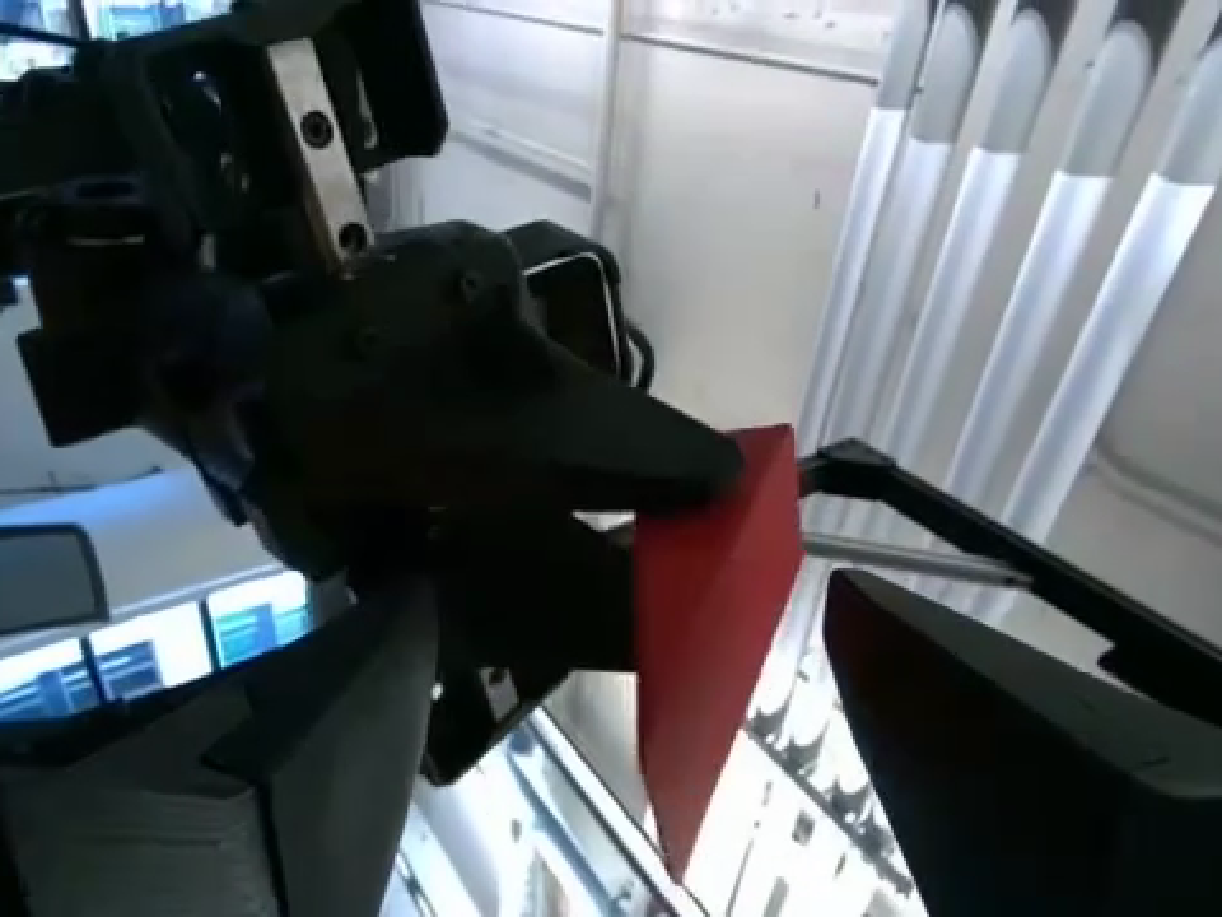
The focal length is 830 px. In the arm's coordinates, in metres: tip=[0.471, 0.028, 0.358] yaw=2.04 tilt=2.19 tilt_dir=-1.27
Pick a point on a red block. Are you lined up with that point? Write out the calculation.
Red block: at (719, 551)
Going straight down, the gripper lands at: (632, 611)
Error right in the image ≈ 0.000 m
Error up in the image ≈ -0.003 m
Image right, in the arm's axes = (cos(yaw), sin(yaw)) = (cos(2.04), sin(2.04)) = (-0.452, 0.892)
Image up, in the arm's axes = (-sin(yaw), cos(yaw)) = (-0.892, -0.452)
Move = error right × image right + error up × image up = 0.000 × (-0.452, 0.892) + (-0.003) × (-0.892, -0.452) = (0.003, 0.001) m
New position = tip + move = (0.471, 0.028) + (0.003, 0.001) = (0.474, 0.029) m
Length of the move = √(0.003² + 0.001²) = 0.003 m
Lined up (within 0.02 m)? 0.003 < 0.02, so yes
